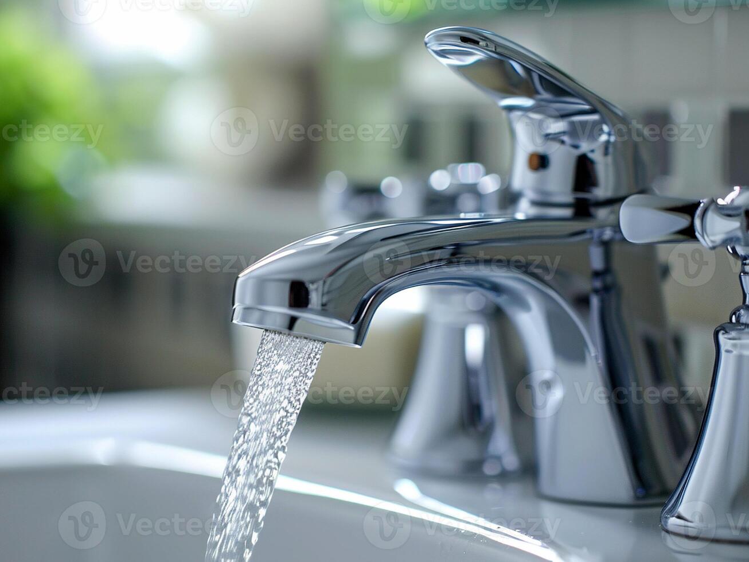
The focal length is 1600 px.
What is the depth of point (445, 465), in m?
0.545
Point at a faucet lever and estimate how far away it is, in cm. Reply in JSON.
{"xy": [547, 123], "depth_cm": 48.5}
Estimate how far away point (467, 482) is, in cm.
54.1
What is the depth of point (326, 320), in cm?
42.8
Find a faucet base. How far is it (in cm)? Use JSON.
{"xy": [461, 393], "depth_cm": 54.6}
